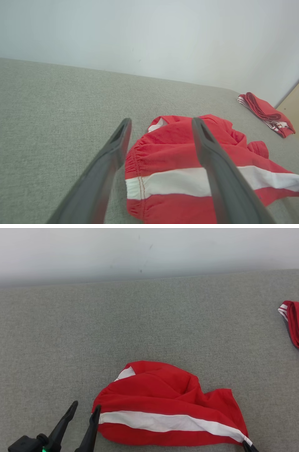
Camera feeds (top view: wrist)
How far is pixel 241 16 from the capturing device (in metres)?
0.614

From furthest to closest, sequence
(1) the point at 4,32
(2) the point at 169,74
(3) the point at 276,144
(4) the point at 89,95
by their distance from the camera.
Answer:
1. (2) the point at 169,74
2. (1) the point at 4,32
3. (3) the point at 276,144
4. (4) the point at 89,95

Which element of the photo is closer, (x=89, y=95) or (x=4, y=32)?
(x=89, y=95)

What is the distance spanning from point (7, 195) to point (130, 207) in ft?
0.385

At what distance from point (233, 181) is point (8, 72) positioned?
0.384 metres

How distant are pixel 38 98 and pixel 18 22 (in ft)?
1.112

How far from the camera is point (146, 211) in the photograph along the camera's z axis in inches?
5.92

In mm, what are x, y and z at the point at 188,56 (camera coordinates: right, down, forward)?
(174, -244, 655)

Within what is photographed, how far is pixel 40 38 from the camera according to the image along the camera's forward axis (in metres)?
0.461

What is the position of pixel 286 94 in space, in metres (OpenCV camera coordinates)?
(1.096, -0.144, 1.100)

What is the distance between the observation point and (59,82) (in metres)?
0.297

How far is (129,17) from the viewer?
19.64 inches

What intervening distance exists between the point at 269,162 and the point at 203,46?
1.852ft

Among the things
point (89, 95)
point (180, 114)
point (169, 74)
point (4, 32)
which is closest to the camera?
point (89, 95)

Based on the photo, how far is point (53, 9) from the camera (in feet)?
1.411

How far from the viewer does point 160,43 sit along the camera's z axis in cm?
58.3

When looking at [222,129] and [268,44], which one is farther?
[268,44]

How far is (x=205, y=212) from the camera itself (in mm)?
162

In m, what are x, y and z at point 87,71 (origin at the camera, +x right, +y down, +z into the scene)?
(-0.147, -0.098, 0.372)

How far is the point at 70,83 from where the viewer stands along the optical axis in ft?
0.992

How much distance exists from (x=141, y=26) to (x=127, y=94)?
0.323 m

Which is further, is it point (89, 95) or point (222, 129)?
point (89, 95)

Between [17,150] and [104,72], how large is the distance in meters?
0.268
